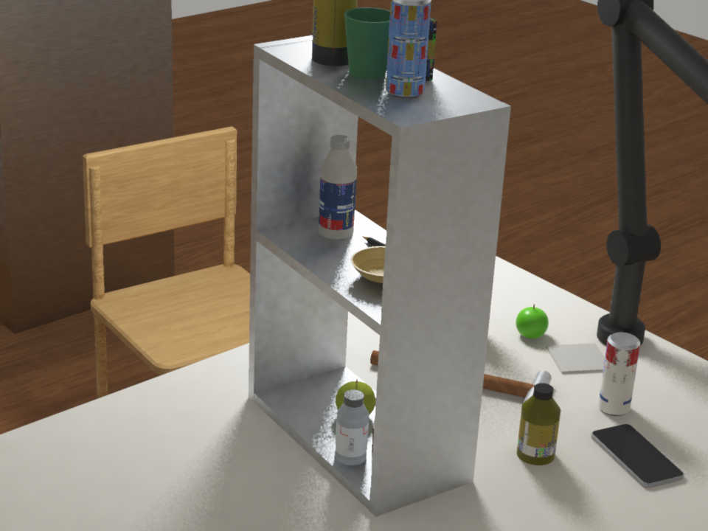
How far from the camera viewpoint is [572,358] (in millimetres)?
2538

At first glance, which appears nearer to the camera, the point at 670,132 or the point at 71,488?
the point at 71,488

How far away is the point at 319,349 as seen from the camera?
2401mm

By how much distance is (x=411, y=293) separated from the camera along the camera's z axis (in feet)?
6.423

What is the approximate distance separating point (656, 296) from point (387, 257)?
305.4 centimetres

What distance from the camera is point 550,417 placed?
86.76 inches

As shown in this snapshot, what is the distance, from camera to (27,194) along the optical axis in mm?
4232

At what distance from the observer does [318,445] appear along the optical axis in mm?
2230

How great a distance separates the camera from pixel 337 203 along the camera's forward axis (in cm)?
218.6

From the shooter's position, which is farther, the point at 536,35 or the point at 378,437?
the point at 536,35

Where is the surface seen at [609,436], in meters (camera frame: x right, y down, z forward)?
(0.412, 0.275, 2.308)

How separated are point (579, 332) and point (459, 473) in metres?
0.568

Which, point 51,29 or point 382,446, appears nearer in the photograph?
point 382,446

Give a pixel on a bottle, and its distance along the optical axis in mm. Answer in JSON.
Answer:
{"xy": [538, 427], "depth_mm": 2208}

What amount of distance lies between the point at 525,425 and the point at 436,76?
22.58 inches

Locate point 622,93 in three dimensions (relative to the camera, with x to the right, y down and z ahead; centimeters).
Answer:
(45.9, -29.5, 245.5)

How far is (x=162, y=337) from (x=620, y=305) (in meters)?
1.323

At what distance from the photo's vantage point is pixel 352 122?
2247mm
